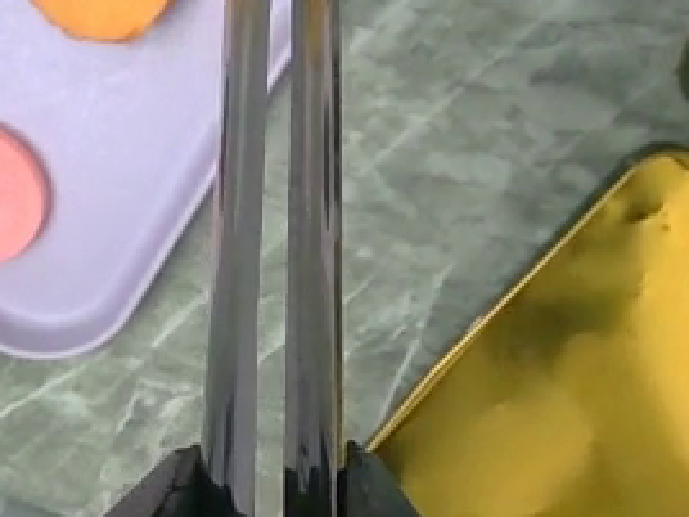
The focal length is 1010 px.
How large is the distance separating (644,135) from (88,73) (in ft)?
0.528

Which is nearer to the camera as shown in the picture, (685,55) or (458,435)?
(685,55)

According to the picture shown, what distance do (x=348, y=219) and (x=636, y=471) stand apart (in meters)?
0.136

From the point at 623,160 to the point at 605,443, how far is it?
0.100m

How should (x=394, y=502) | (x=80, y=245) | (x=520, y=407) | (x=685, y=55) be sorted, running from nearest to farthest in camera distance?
(x=394, y=502), (x=685, y=55), (x=80, y=245), (x=520, y=407)

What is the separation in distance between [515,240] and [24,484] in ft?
0.636

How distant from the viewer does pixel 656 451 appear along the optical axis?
1.129 feet

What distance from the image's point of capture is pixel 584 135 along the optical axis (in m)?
0.301

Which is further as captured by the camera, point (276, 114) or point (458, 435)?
point (458, 435)

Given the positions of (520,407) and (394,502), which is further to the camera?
(520,407)

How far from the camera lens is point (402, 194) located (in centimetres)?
30.9

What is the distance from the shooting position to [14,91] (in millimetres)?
294

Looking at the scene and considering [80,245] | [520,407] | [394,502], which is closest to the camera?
[394,502]

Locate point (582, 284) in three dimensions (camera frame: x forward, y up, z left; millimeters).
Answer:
(318, -9, -74)

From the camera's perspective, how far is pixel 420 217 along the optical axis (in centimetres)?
31.2

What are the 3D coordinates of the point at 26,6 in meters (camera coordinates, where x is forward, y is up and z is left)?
(0.283, 0.069, 0.088)

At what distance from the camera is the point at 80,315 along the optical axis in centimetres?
32.3

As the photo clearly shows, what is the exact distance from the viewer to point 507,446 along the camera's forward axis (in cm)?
34.4

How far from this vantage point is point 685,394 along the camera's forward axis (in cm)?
33.4

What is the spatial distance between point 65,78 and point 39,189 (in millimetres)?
34

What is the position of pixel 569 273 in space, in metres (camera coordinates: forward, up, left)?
(0.317, -0.005, -0.069)

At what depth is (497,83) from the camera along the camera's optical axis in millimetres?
295

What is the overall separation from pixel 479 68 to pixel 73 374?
16.5cm
